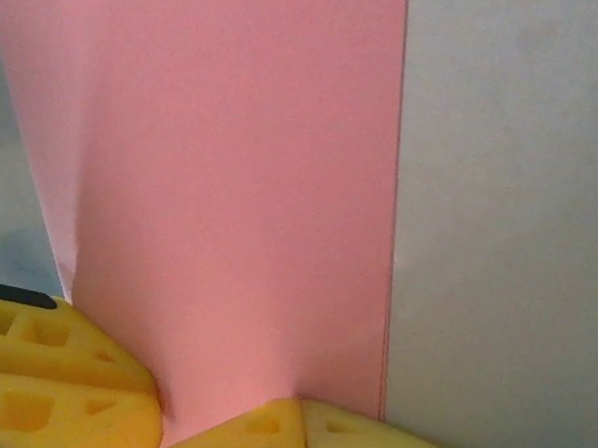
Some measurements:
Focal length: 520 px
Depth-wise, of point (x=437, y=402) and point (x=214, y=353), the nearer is point (x=437, y=402).
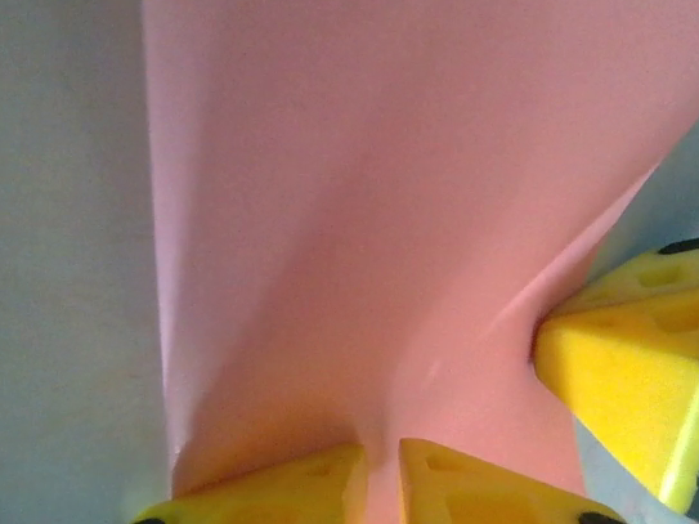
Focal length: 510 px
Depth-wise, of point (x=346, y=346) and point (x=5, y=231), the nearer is point (x=5, y=231).
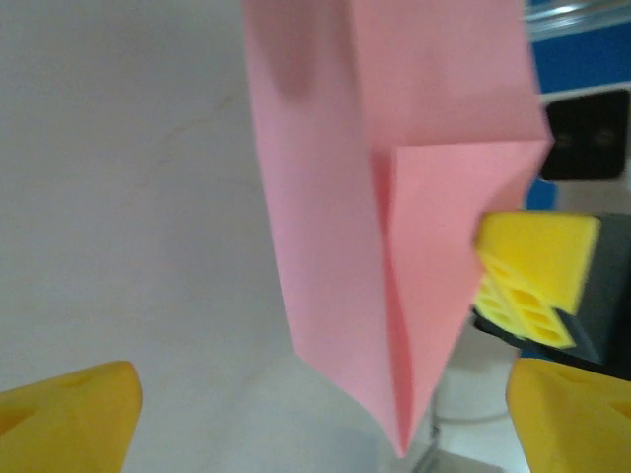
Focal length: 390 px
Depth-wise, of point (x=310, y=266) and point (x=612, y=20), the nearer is point (x=310, y=266).
